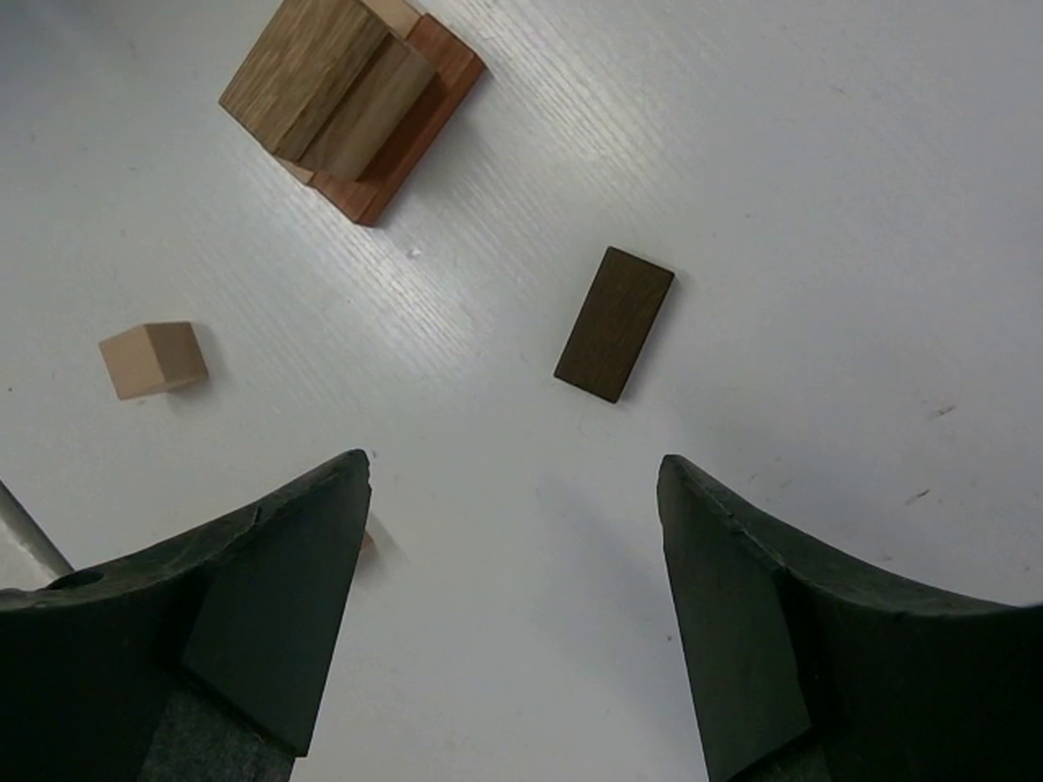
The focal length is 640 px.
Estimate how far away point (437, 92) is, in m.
0.269
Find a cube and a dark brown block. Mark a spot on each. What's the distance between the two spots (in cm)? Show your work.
Cube: pixel (157, 357), depth ≈ 30.1 cm
Dark brown block: pixel (628, 289), depth ≈ 26.3 cm
Gap in the image plane ≈ 21.9 cm
Depth gap = 30.1 - 26.3 = 3.8 cm
Total distance = √(gap in the image plane² + depth gap²) = √(21.9² + 3.8²) = 22.2 cm
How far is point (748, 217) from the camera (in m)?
0.263
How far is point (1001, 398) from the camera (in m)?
0.251
